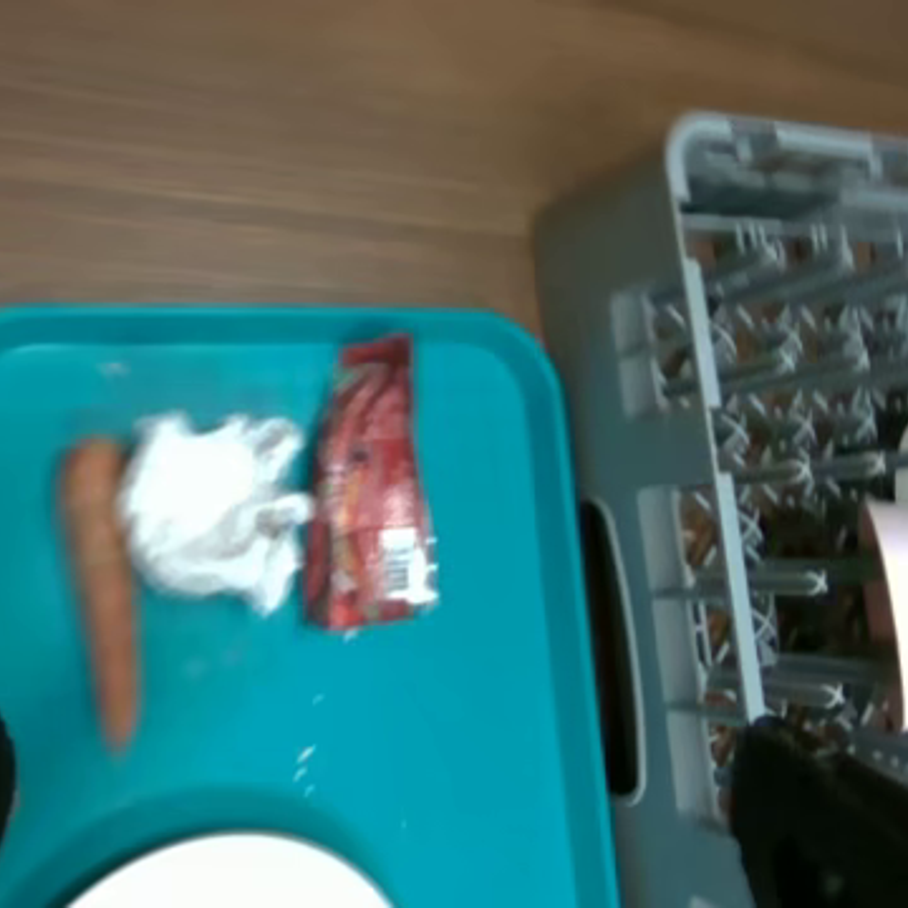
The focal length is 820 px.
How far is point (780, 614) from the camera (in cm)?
47.2
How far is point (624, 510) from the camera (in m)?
0.406
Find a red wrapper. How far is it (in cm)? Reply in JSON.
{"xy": [369, 543], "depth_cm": 37.1}
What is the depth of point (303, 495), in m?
0.368
